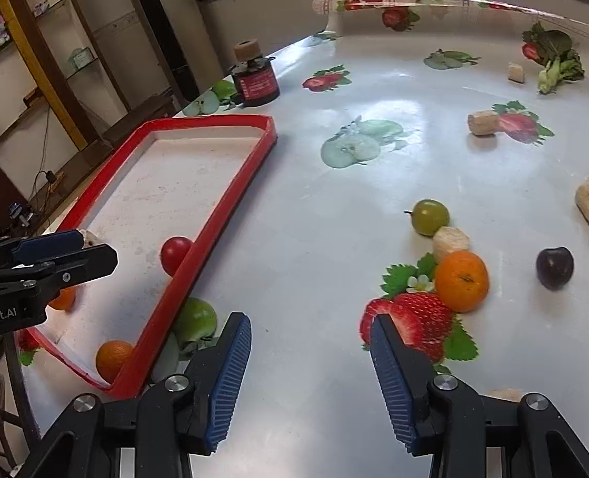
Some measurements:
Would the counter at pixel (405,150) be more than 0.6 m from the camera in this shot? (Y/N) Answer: N
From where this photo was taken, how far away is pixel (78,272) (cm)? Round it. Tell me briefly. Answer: Measured from the camera, pixel (78,272) is 15 cm away.
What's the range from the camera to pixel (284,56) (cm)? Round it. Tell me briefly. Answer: Along the camera's viewing axis, pixel (284,56) is 51 cm out.
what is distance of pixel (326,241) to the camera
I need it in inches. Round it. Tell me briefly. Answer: The distance between the lens and pixel (326,241) is 10 in.
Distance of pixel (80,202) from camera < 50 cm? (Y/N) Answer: Y
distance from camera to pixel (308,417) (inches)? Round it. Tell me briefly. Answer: Relative to the camera, pixel (308,417) sits at a depth of 6 in.
